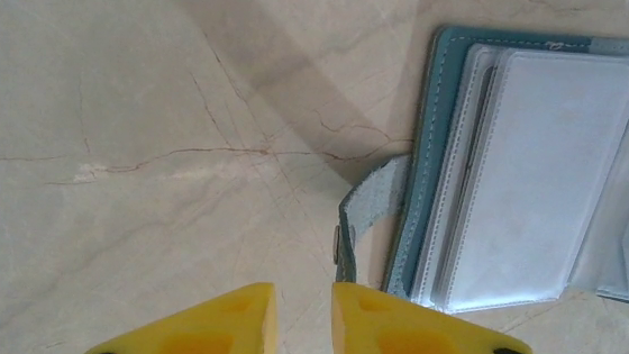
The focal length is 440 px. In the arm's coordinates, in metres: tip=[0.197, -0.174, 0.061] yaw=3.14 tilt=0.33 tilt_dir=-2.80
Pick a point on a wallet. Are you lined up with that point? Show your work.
Wallet: at (527, 193)
Going straight down, the gripper lands at: (256, 205)
Offset right in the picture ≈ 0.090 m
Offset up in the picture ≈ -0.004 m
Picture right, in the arm's axes = (cos(yaw), sin(yaw)) = (cos(3.14), sin(3.14)) = (-1.000, 0.002)
Picture up, in the arm's axes = (-sin(yaw), cos(yaw)) = (-0.002, -1.000)
Move = offset right × picture right + offset up × picture up = 0.090 × (-1.000, 0.002) + (-0.004) × (-0.002, -1.000) = (-0.090, 0.004) m
Goal = tip + move = (0.197, -0.174) + (-0.090, 0.004) = (0.107, -0.170) m
Distance to move = √((-0.090)² + 0.004²) = 0.090 m
Lined up (within 0.02 m)? 0.090 ≥ 0.02, so no
